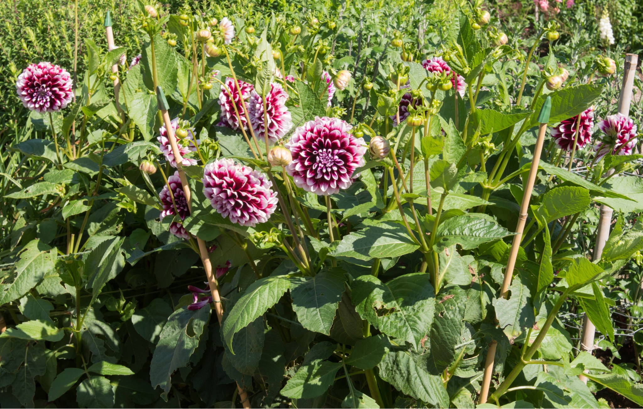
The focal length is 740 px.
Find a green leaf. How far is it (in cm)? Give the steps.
Location: (375, 242)
Opposite edges: (328, 253), (410, 238)
Apparent span = √((410 − 328)² + (253 − 238)²) = 83 px
Physical span ≈ 11.0 cm
Depth = focal length × physical span / apparent span = 740 × 11.0 / 83 = 98.1 cm
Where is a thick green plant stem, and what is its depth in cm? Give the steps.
Location: (530, 349)
Opposite edges: (496, 399), (569, 288)
Apparent span = √((569 − 496)² + (399 − 288)²) = 133 px
Physical span ≈ 19.1 cm
Depth = focal length × physical span / apparent span = 740 × 19.1 / 133 = 106.3 cm
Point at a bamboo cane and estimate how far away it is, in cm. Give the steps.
Location: (604, 208)
Opposite edges: (581, 378), (633, 54)
Apparent span = √((633 − 581)² + (378 − 54)²) = 328 px
Physical span ≈ 57.8 cm
Depth = focal length × physical span / apparent span = 740 × 57.8 / 328 = 130.4 cm
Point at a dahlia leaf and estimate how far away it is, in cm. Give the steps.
Location: (397, 305)
Opposite edges: (352, 289), (433, 318)
Apparent span = √((433 − 352)² + (318 − 289)²) = 86 px
Physical span ≈ 11.4 cm
Depth = focal length × physical span / apparent span = 740 × 11.4 / 86 = 98.1 cm
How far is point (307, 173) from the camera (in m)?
0.945
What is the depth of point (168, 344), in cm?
113.0
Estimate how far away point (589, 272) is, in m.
0.956
